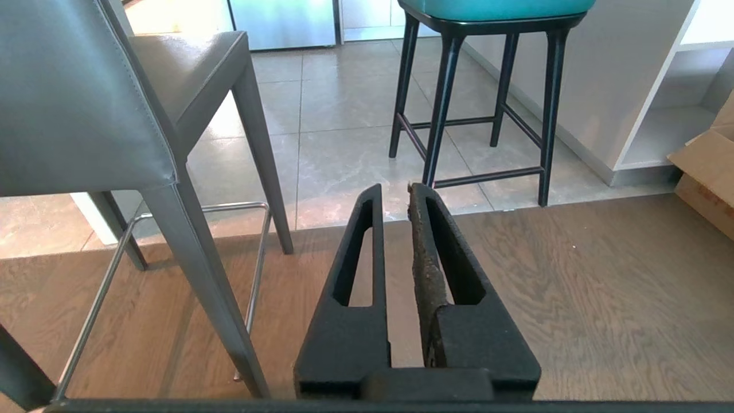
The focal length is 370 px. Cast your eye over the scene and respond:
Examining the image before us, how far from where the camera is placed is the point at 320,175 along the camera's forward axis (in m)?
1.281

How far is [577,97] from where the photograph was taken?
121.6cm

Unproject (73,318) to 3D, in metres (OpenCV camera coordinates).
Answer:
(-0.692, 0.261, 0.850)

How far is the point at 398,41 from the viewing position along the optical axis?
2444 mm

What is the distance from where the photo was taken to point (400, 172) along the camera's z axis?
128.6 centimetres

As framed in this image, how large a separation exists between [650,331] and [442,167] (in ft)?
2.451

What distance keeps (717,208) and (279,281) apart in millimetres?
1231

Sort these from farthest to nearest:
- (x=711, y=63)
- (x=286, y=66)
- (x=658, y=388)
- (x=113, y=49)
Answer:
(x=286, y=66) > (x=711, y=63) > (x=658, y=388) > (x=113, y=49)

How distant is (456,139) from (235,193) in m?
0.849

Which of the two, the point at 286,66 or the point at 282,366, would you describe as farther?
the point at 286,66

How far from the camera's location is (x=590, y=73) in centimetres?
113.7

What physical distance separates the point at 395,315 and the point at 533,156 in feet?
2.784

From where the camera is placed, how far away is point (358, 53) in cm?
227.6

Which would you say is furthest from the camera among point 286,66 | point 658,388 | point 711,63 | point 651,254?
point 286,66

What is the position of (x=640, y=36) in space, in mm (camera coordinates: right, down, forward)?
(702, -440, 946)

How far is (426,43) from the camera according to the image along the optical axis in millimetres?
2386

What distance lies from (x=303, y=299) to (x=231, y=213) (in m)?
0.416

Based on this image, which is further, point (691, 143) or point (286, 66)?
point (286, 66)

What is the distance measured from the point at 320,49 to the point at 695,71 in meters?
1.877

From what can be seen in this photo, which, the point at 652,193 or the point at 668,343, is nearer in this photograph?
the point at 668,343

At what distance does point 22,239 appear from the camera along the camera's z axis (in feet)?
3.464

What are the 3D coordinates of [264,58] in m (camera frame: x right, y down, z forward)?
(-0.637, -0.900, 2.234)

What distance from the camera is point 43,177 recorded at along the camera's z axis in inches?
13.35
